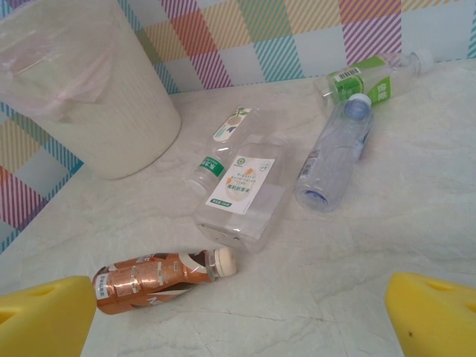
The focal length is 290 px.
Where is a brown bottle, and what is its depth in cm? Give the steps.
Pixel: (152, 277)
Endpoints: (158, 253), (170, 300)
Span in pixels = √((170 − 158)² + (300 − 253)²) = 49 px
Physical span ≈ 5.4 cm
Distance from the camera = focal length × physical span / span in pixels = 290 × 5.4 / 49 = 32.0 cm
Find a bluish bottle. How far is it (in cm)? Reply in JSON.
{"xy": [334, 152], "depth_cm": 34.4}
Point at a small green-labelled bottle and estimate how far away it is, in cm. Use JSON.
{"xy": [217, 151], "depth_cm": 43.7}
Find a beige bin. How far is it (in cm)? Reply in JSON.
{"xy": [88, 89], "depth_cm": 44.8}
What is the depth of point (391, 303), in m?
0.091
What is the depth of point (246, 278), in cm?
33.3
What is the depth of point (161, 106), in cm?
56.4
